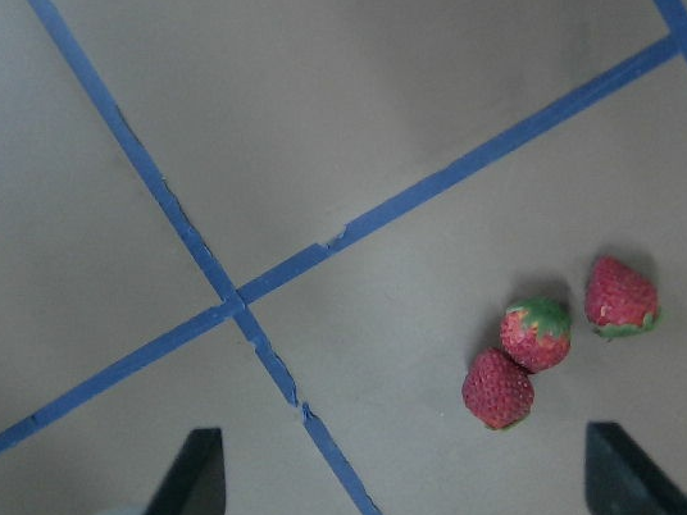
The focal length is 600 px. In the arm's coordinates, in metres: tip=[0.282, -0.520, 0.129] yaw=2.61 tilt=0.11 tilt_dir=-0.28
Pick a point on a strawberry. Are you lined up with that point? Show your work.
Strawberry: at (535, 324)
Going straight down, the gripper lands at: (413, 305)
Offset right in the picture: about 0.055 m
Offset up in the picture: about -0.003 m
Picture right, in the arm's axes = (cos(yaw), sin(yaw)) = (cos(2.61), sin(2.61)) = (-0.862, 0.507)
Picture up, in the arm's axes = (-sin(yaw), cos(yaw)) = (-0.507, -0.862)
Move = offset right * picture right + offset up * picture up = 0.055 * (-0.862, 0.507) + (-0.003) * (-0.507, -0.862) = (-0.046, 0.030) m
Target = tip + move = (0.282, -0.520) + (-0.046, 0.030) = (0.236, -0.490) m
Length of the move = sqrt((-0.046)^2 + 0.030^2) = 0.055 m
Lined up (within 0.02 m)? 0.055 >= 0.02, so no
